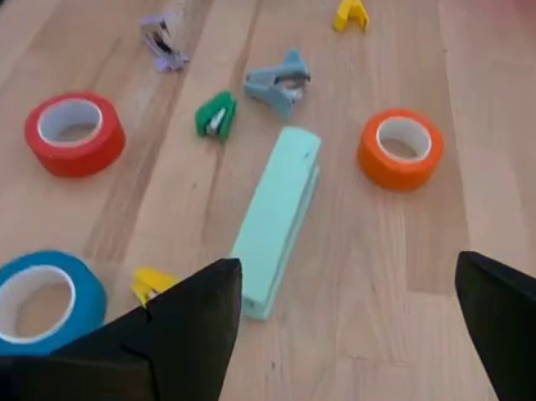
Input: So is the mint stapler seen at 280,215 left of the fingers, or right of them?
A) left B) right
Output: A) left
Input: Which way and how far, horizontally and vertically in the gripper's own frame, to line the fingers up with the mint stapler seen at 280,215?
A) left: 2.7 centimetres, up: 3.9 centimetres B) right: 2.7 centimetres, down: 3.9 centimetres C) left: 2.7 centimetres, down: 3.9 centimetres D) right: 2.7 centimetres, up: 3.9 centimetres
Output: C) left: 2.7 centimetres, down: 3.9 centimetres
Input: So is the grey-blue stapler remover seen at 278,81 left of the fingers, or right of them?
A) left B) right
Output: A) left
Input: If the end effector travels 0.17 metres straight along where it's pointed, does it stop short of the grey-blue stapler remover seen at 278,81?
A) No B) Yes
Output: B) Yes
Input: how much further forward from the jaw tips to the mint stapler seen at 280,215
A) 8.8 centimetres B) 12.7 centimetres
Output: B) 12.7 centimetres
